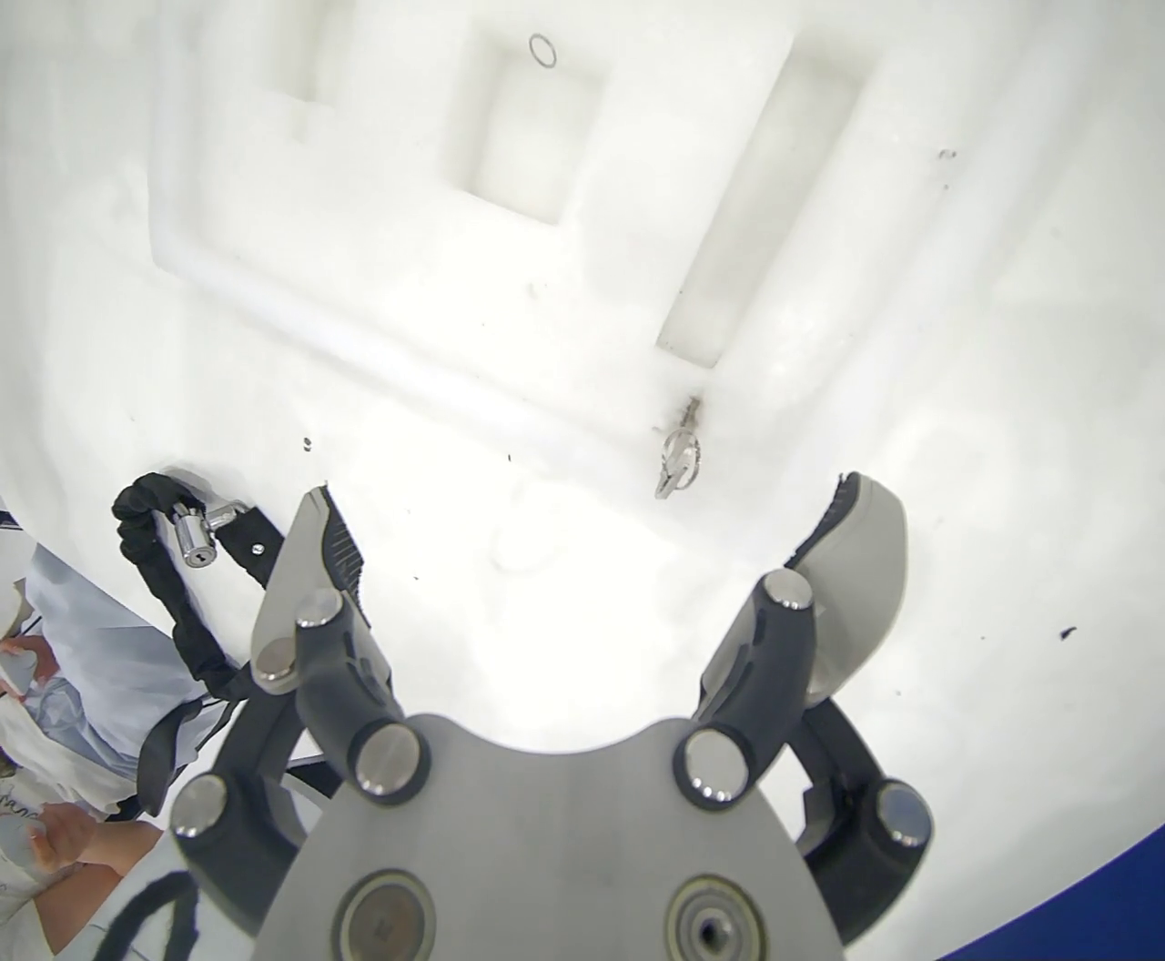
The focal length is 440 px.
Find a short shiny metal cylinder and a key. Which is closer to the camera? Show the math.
Short shiny metal cylinder: pixel (193, 537), depth ~ 27.8 cm
Key: pixel (679, 451), depth ~ 16.1 cm
Compare the depths: 16.1 < 27.8
Answer: key
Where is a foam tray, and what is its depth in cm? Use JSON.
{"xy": [637, 182], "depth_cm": 13.9}
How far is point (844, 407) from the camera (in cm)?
17.0
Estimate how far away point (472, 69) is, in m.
0.140
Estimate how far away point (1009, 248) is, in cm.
13.6
